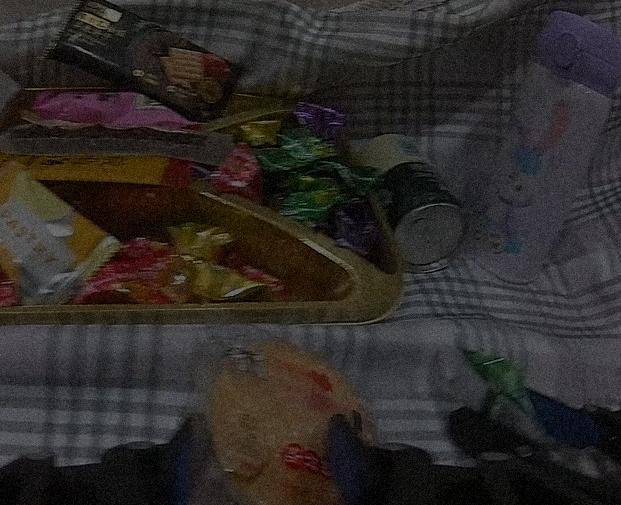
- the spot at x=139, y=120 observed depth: 252 millimetres
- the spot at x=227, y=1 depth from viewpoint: 301 millimetres
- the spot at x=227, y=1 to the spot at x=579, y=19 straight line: 237 millimetres
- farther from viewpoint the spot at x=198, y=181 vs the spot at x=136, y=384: The spot at x=198, y=181
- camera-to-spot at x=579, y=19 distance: 230 millimetres
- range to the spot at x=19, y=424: 154 millimetres
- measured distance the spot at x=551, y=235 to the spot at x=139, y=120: 283 millimetres
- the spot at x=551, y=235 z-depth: 305 millimetres
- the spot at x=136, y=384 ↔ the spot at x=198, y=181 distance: 108 millimetres
